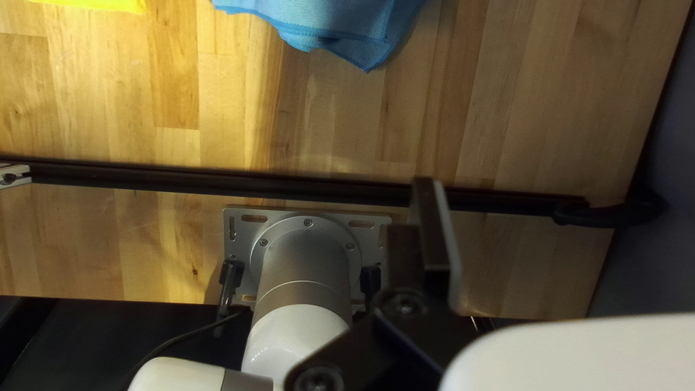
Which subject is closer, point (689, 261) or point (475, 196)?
point (689, 261)

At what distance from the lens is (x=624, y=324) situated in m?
0.08

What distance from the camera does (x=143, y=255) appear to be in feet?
2.06

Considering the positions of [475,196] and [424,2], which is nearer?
[424,2]

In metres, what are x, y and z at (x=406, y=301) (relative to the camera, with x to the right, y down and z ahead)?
(0.011, 0.020, 0.102)

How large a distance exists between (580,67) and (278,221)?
0.35m

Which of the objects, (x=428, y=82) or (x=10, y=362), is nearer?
(x=428, y=82)

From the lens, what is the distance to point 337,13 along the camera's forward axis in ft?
1.68

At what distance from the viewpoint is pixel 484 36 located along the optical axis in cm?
55.3

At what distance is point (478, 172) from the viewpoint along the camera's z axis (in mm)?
610

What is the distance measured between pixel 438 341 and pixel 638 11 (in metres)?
0.57

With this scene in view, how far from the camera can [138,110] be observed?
56.2 centimetres

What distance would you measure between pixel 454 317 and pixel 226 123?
1.651ft

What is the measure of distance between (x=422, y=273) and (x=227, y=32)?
1.574 feet

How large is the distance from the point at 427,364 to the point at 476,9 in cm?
50.9

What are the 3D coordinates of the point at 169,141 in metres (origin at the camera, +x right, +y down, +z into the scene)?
(-0.182, -0.055, 0.577)

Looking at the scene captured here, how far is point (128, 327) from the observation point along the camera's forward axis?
103.5cm

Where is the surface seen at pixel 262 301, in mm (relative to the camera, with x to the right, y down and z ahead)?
(-73, 92, 482)

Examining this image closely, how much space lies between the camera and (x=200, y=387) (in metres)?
0.36

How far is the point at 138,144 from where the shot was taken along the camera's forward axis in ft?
1.89

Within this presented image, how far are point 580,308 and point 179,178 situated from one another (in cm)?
50.4

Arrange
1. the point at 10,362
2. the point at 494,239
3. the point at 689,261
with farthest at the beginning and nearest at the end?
the point at 10,362 → the point at 494,239 → the point at 689,261

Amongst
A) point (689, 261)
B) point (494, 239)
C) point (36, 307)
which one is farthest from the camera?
point (36, 307)
